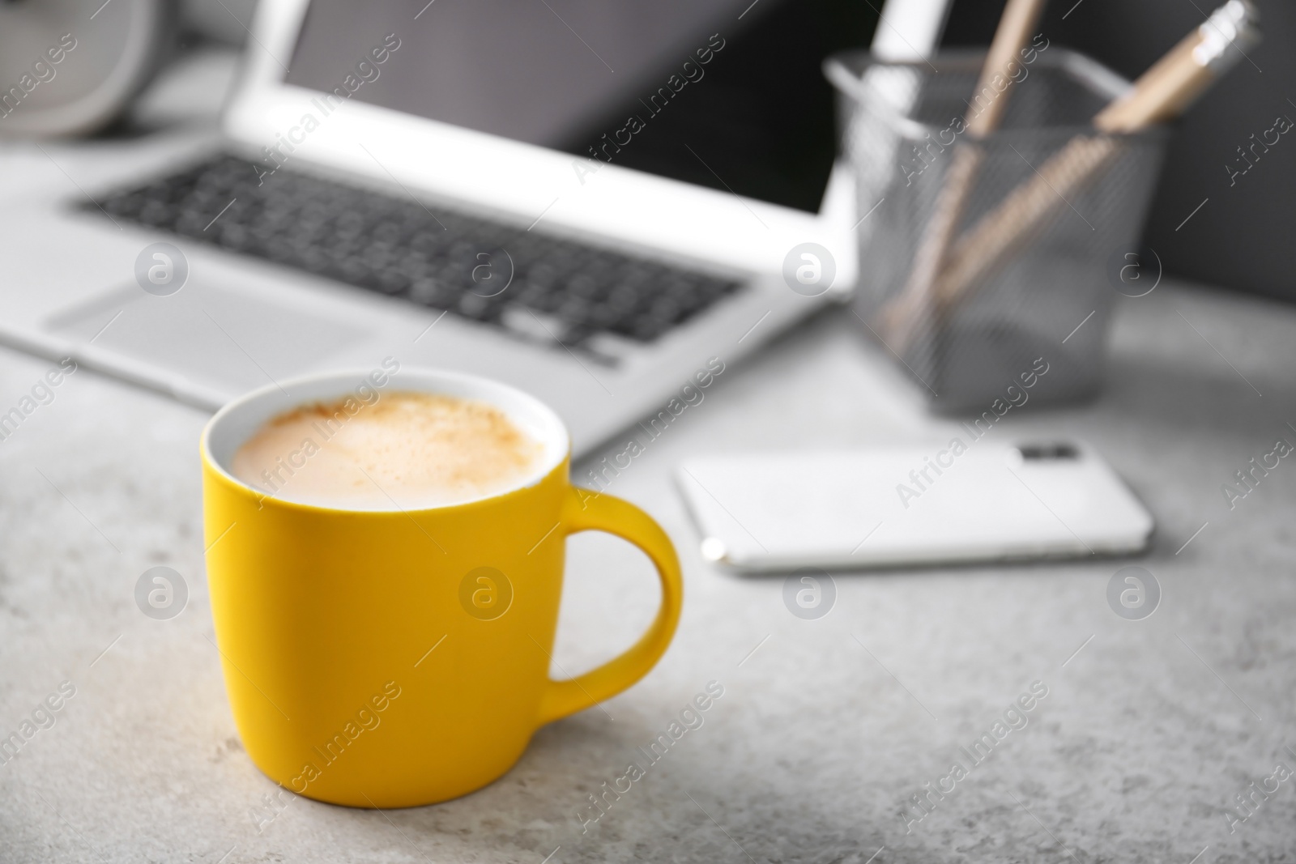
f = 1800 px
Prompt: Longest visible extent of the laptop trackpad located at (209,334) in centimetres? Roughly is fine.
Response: It's 10 centimeters long.

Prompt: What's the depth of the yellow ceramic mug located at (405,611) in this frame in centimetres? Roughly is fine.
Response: Its depth is about 40 centimeters.

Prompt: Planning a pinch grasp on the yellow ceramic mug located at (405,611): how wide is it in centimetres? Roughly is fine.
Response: Close to 11 centimeters.

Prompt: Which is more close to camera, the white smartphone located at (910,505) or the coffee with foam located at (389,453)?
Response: the coffee with foam

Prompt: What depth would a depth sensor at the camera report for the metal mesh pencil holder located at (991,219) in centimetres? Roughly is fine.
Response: It's 59 centimeters away.

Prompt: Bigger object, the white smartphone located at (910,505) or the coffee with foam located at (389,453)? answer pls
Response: bigger is the white smartphone

